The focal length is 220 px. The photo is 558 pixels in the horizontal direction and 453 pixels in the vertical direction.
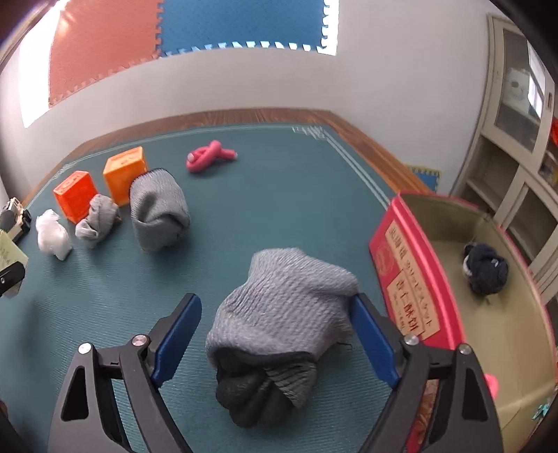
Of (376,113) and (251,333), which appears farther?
(376,113)

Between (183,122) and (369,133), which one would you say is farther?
(369,133)

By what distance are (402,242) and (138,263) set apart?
224 mm

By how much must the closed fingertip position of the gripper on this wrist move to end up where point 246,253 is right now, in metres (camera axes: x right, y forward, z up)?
(-0.025, 0.057, 0.023)

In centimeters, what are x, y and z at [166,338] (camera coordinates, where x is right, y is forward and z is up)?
(-4.3, 7.0, -4.0)

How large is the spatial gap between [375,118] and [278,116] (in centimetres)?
44.7

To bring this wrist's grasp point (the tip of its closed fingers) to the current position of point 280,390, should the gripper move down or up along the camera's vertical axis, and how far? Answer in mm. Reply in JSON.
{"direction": "down", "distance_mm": 36}

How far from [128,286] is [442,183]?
145.1cm

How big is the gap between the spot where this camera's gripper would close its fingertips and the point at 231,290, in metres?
0.045

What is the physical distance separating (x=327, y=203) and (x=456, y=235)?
6.95 inches

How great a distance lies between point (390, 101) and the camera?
642mm

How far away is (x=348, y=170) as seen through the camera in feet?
1.007

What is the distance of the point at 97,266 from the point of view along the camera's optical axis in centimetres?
16.3

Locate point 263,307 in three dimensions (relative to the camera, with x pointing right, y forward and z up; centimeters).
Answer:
(-0.5, 9.8, -3.3)

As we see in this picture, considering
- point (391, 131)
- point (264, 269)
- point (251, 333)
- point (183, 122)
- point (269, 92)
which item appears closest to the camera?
point (251, 333)

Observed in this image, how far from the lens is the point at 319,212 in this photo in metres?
0.230

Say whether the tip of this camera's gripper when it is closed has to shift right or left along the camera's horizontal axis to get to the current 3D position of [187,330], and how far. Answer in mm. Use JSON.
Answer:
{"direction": "left", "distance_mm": 42}

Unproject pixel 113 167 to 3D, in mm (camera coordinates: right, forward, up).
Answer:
(-200, 201, 87)

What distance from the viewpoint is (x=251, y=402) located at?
0.256ft

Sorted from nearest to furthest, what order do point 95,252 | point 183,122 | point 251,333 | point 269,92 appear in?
point 251,333 → point 95,252 → point 183,122 → point 269,92

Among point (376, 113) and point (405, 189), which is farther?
point (376, 113)

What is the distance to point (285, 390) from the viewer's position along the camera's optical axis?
82 millimetres

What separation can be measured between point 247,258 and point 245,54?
2.243ft

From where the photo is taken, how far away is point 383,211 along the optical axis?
23.8cm

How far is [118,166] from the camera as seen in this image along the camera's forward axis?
20.3 cm

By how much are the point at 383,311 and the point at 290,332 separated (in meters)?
0.097

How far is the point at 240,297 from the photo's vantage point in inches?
4.03
